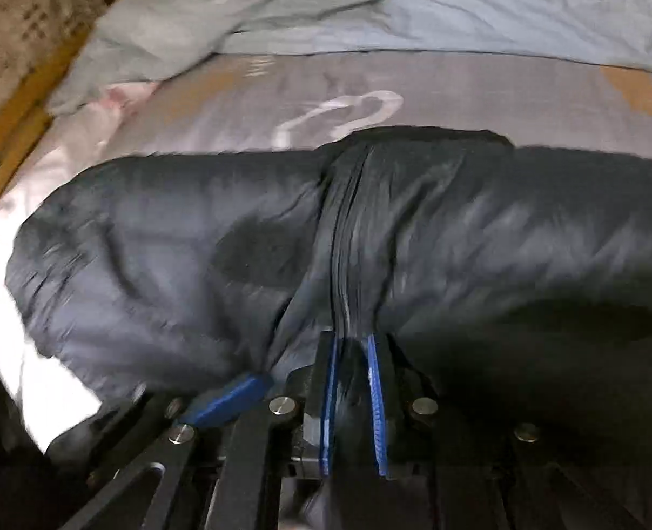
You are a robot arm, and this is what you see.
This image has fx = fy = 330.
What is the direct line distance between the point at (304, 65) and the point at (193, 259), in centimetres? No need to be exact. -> approx. 32 centimetres
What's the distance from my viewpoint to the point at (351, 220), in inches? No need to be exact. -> approx. 5 inches
